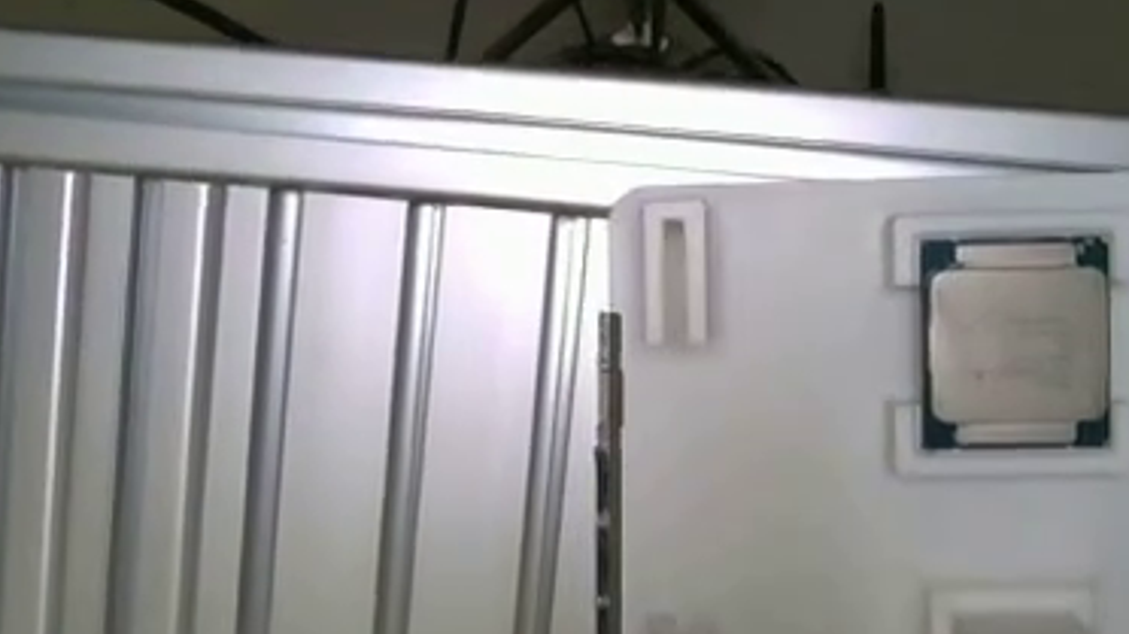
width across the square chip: 0.043 metres
